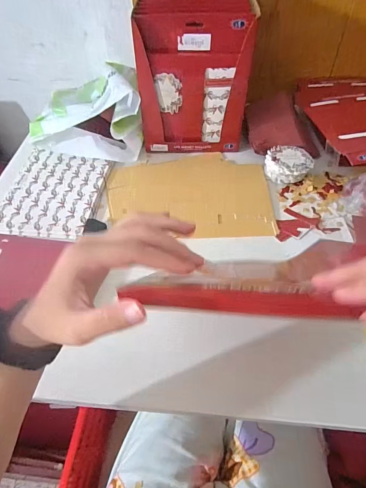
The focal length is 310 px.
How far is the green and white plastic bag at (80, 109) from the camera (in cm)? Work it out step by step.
Edges: (29, 124), (142, 124)
True size ≈ 24.8 cm
Size in the image = 142 - 29 = 113 px
Distance from the camera = focal length × true size / size in the image = 310 × 24.8 / 113 = 68.0 cm
